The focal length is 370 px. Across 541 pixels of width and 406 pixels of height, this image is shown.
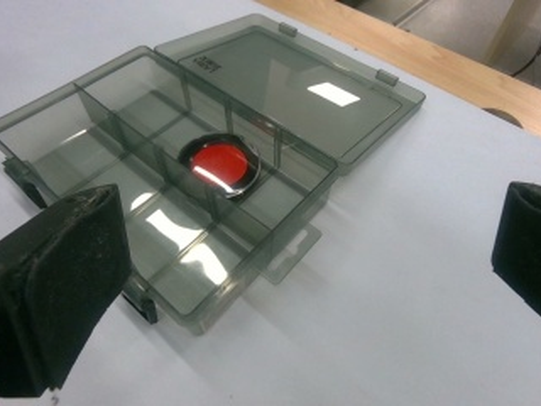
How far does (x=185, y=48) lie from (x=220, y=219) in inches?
8.43

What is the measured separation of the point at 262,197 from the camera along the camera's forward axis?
0.865 ft

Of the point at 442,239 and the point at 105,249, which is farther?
the point at 442,239

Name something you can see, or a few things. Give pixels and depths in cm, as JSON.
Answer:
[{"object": "box", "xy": [29, 127], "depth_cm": 26.1}]

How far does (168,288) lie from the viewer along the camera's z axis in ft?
0.738

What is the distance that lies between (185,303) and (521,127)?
33.8 centimetres

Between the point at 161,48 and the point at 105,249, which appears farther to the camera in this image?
the point at 161,48

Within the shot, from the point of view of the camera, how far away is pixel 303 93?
329 mm

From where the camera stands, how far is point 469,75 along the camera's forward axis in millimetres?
383

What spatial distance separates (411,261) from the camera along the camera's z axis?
23.7cm

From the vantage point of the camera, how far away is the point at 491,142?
297 millimetres

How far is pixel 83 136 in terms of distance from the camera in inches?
11.72

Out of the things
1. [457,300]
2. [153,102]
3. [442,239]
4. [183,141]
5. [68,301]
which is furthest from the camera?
[153,102]

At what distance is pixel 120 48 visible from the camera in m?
0.372

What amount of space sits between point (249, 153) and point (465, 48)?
5.105ft

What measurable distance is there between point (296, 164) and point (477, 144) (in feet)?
0.512

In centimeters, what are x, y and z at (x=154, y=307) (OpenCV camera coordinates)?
(-6.4, 5.8, 20.6)

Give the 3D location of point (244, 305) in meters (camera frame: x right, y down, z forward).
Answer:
(-0.016, 0.061, 0.221)
